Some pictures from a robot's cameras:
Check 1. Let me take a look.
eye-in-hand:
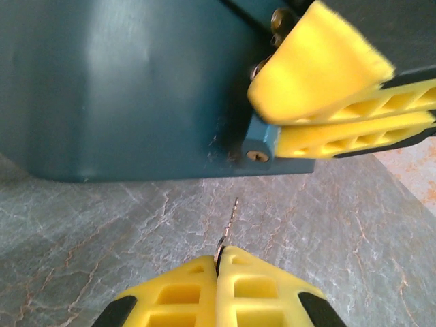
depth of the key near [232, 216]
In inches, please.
The camera is 8.5 inches from the key near [232, 216].
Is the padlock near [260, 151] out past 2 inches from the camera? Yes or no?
yes
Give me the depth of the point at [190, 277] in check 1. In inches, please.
2.9 inches or so.
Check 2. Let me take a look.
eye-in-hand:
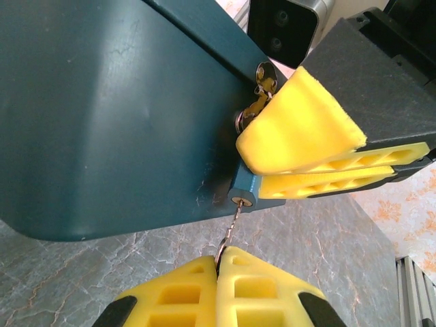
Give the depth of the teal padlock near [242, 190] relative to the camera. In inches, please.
It's 3.6 inches away.
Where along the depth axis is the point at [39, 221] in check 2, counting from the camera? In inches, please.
2.4 inches or so.
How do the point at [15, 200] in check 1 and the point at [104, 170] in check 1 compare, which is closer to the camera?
Closer: the point at [104, 170] in check 1
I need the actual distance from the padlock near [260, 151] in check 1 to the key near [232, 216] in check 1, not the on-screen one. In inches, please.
Close to 5.3 inches.
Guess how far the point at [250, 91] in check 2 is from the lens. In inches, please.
Around 4.1 inches.
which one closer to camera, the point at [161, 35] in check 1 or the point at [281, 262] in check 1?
The point at [161, 35] in check 1.
